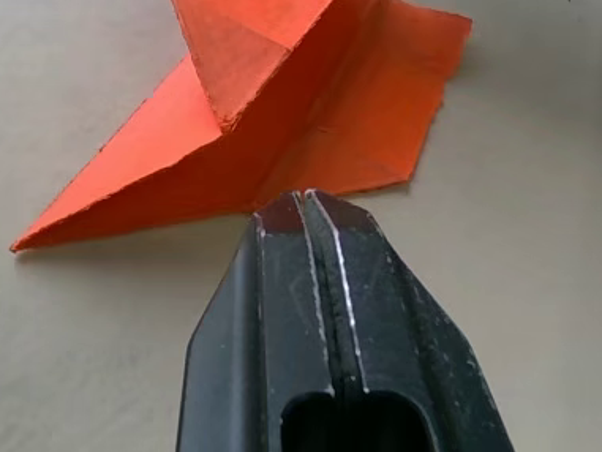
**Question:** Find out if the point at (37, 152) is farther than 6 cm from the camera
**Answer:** Yep

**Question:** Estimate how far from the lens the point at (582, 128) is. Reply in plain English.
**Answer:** The depth of the point at (582, 128) is 20.0 cm.

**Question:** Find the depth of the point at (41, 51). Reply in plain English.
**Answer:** The depth at the point at (41, 51) is 15.6 cm.

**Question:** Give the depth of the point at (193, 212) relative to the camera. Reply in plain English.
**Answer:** The point at (193, 212) appears at a camera distance of 14.5 cm.

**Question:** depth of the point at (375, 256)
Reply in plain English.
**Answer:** The camera sees the point at (375, 256) at a depth of 7.2 cm.

